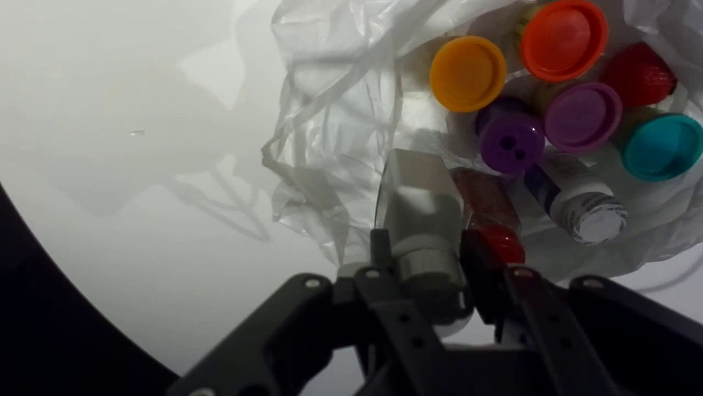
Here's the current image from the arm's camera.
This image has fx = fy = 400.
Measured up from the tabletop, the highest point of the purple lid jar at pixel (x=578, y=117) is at 5.3 centimetres.
